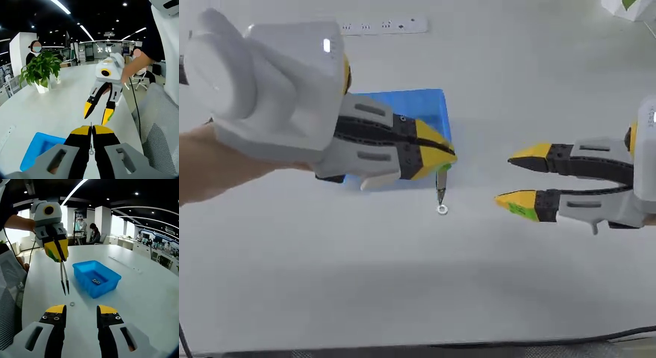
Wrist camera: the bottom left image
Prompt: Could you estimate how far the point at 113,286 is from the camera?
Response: About 10.2 in

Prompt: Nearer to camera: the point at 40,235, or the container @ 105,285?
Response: The point at 40,235

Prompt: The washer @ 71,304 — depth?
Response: About 8.0 in

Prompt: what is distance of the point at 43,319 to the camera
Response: About 2.3 in

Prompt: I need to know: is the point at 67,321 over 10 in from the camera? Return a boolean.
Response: False

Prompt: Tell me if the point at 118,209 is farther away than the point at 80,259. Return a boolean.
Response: True

